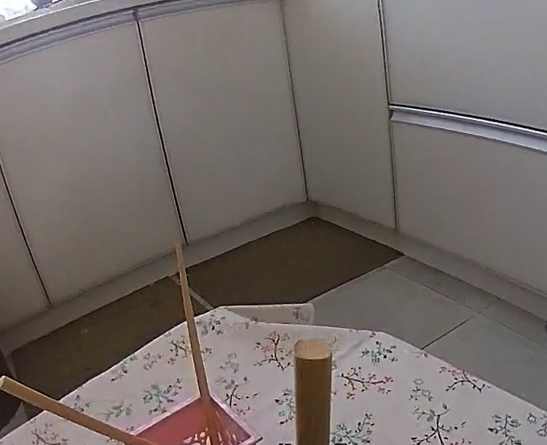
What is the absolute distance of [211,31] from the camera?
1231 millimetres

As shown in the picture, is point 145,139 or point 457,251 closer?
point 457,251

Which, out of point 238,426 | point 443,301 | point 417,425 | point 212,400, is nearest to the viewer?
point 238,426

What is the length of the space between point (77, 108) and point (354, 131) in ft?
2.214

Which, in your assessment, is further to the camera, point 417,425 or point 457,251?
point 457,251

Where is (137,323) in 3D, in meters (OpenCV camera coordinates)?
(-0.338, 0.237, 1.177)

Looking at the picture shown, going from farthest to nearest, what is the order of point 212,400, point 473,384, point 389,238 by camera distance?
point 389,238, point 473,384, point 212,400

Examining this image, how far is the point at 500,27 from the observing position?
78.1 centimetres

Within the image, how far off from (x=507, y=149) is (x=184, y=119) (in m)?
0.779

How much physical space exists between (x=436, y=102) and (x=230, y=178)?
2.012 ft

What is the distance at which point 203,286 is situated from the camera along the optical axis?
1304 mm

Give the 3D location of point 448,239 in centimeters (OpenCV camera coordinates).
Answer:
(39.1, 2.9, 107.6)

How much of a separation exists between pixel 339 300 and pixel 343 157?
396 mm

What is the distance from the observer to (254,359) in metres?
0.553

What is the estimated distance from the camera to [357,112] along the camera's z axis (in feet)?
3.946

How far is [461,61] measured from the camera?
0.885 m

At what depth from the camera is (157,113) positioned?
121.6 centimetres

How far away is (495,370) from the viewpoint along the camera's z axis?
2.705 ft

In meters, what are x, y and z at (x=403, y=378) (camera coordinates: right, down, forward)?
(0.134, 0.159, 0.483)

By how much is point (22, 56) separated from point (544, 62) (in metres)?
1.054

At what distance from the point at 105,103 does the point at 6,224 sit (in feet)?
1.207

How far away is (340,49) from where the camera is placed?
1.177m

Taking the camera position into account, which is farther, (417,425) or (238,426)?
(417,425)
